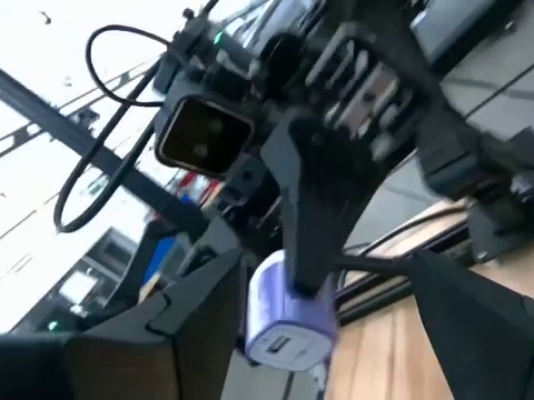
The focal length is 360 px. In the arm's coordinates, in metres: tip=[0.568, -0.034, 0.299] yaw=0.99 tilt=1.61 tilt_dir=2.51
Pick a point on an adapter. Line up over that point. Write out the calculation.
Adapter: pixel (290, 317)
Going straight down, the gripper lands: below the image
Offset right in the image ≈ -0.024 m
Offset up in the image ≈ 0.003 m
Image right, in the arm's axes = (cos(yaw), sin(yaw)) = (cos(0.99), sin(0.99)) = (0.549, 0.836)
Image up, in the arm's axes = (-sin(yaw), cos(yaw)) = (-0.836, 0.549)
Move = offset right × image right + offset up × image up = -0.024 × (0.549, 0.836) + 0.003 × (-0.836, 0.549) = (-0.016, -0.018) m
Goal = tip + move = (0.568, -0.034) + (-0.016, -0.018) = (0.552, -0.052) m
Length of the move = √((-0.016)² + (-0.018)²) = 0.024 m
Already lined up (within 0.02 m)? 0.024 ≥ 0.02, so no
